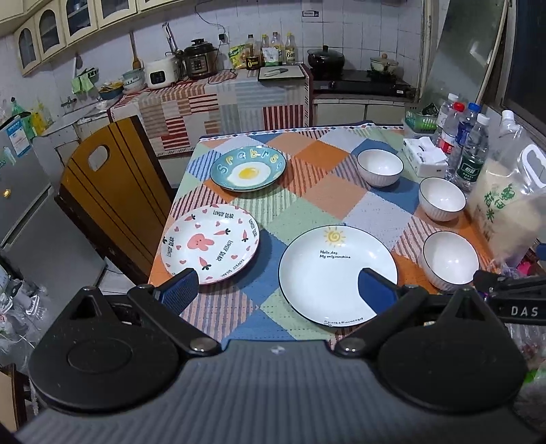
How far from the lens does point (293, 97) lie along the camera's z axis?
55.41 inches

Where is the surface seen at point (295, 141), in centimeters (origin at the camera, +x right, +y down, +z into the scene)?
(6.4, -22.0, 77.7)

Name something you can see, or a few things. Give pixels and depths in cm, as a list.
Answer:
- bench (327, 191): 59.6 cm
- sun motif (334, 235): 47.3 cm

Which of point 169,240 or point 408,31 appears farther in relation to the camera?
point 408,31

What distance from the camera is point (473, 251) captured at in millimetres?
364

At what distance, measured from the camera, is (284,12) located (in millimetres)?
1349

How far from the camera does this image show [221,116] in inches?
57.87

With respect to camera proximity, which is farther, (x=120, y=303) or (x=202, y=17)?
(x=202, y=17)

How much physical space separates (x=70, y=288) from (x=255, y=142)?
126.5 cm

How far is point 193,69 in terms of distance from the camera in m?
1.42

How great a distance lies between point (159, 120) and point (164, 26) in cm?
74.3

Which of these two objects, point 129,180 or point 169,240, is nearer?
point 169,240

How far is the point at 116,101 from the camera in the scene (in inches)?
56.38

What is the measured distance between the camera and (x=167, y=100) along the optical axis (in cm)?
136.5

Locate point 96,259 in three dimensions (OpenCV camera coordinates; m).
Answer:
(-1.119, 0.297, 1.299)

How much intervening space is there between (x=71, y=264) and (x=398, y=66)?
250.0 cm

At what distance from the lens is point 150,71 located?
135.6 centimetres

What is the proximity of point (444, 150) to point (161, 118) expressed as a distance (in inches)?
60.07
